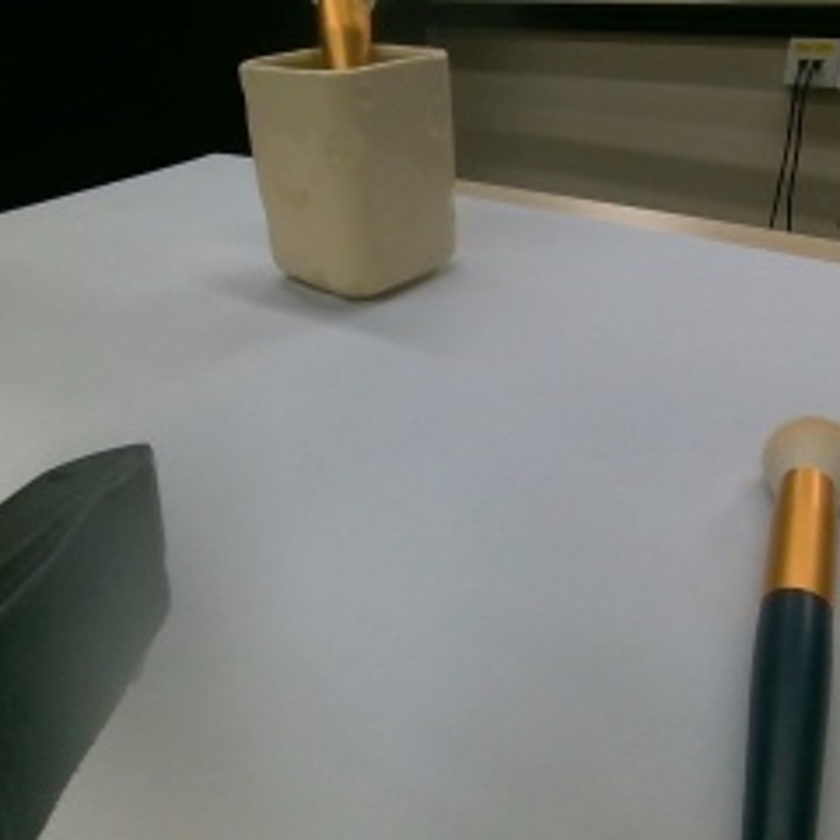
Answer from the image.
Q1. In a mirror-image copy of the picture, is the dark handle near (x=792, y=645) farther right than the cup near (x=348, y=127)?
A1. no

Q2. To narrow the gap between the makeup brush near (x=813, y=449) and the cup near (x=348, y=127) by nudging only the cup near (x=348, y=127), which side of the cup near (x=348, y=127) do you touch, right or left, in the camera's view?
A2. left

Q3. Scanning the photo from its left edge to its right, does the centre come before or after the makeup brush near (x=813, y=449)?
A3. before

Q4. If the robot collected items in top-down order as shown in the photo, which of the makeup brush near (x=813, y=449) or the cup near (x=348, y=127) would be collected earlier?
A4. the cup

